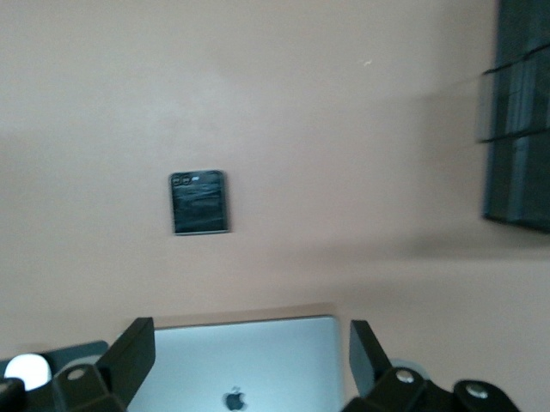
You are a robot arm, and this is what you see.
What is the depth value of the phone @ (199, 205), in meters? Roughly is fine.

0.44

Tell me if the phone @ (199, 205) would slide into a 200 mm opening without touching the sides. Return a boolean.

true

